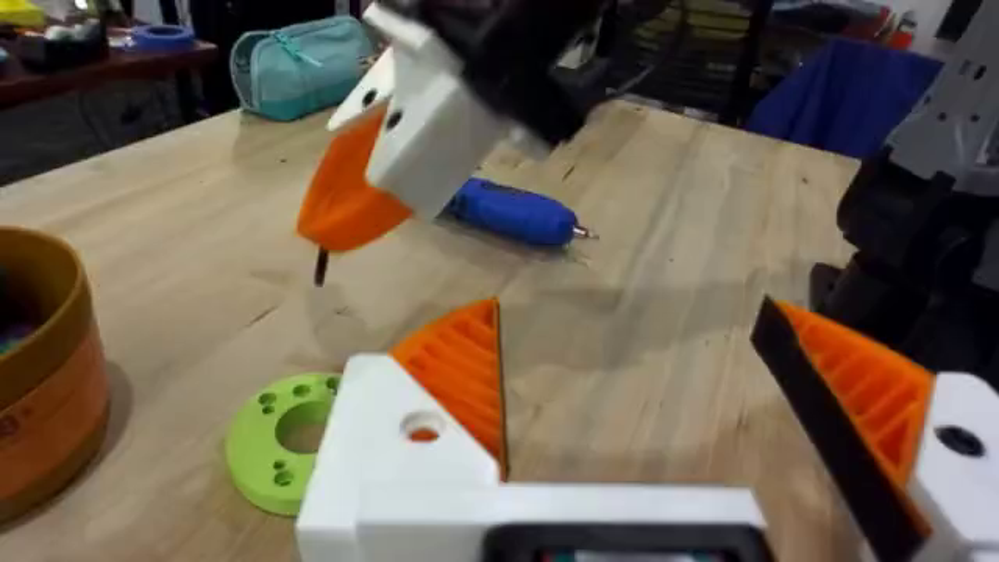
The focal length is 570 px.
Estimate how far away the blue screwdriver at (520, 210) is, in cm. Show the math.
True span ≈ 4.6 cm
Edge pixels: (512, 239), (526, 191)
Apparent span = sqrt((526 - 512)^2 + (239 - 191)^2) = 50 px
Depth = focal length * true span / apparent span = 570 * 4.6 / 50 = 52.4 cm
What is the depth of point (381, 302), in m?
0.44
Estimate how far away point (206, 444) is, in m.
0.32
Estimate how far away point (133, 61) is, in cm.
123.0
